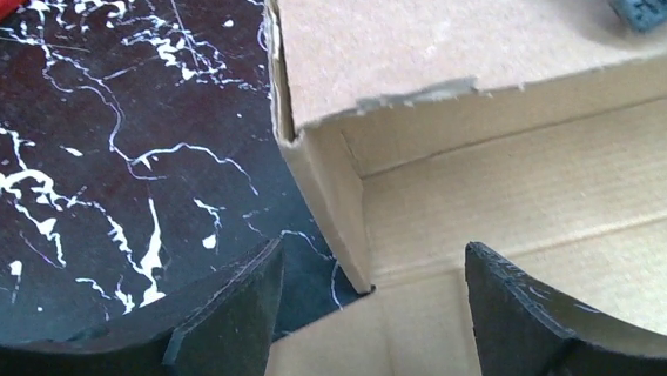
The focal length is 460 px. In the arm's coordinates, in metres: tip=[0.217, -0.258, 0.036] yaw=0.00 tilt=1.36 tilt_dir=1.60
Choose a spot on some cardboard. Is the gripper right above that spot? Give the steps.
Cardboard: at (630, 136)
Where the gripper would land: (381, 278)
Gap right in the image ≈ 0.100 m
Gap up in the image ≈ 0.053 m
Image right, in the arm's axes = (cos(yaw), sin(yaw)) = (cos(0.00), sin(0.00)) = (1.000, 0.000)
Image up, in the arm's axes = (-sin(yaw), cos(yaw)) = (0.000, 1.000)
Move = gap right · image right + gap up · image up = 0.100 · (1.000, 0.000) + 0.053 · (0.000, 1.000) = (0.100, 0.053) m
Target = tip + move = (0.217, -0.258) + (0.100, 0.053) = (0.317, -0.205) m
Distance to move = √(0.100² + 0.053²) = 0.113 m
Lined up (within 0.02 m)? 0.113 ≥ 0.02, so no
